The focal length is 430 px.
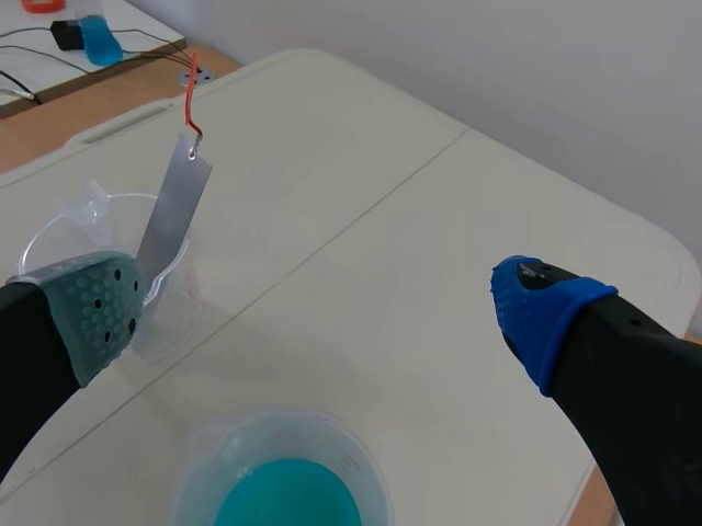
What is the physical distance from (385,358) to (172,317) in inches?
6.03

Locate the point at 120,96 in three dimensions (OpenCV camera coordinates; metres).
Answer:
(-0.464, -0.321, 0.831)

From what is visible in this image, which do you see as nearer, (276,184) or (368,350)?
(368,350)

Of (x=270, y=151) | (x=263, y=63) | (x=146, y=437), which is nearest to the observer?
(x=146, y=437)

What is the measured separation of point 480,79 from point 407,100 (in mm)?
151

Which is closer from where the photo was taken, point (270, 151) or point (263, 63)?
point (270, 151)

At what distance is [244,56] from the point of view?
90.9 centimetres

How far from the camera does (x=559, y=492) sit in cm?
27.8

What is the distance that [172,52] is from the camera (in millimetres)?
944

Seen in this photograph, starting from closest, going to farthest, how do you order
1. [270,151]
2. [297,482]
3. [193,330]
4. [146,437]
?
[297,482] → [146,437] → [193,330] → [270,151]

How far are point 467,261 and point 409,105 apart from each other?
0.234m

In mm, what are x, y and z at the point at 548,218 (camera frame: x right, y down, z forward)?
(191, -42, 425)

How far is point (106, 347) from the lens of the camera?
0.095 meters

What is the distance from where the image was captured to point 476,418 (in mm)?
303

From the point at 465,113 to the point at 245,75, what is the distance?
33.0 cm

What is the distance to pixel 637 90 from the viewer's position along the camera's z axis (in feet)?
1.611

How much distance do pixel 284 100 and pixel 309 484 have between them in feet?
1.372

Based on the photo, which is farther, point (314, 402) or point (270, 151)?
point (270, 151)

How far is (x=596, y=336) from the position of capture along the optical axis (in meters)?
0.080

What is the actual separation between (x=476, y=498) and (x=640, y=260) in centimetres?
27.8

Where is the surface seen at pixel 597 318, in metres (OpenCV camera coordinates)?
(0.045, 0.011, 0.080)

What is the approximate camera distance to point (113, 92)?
839 millimetres

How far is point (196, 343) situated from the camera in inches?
12.50
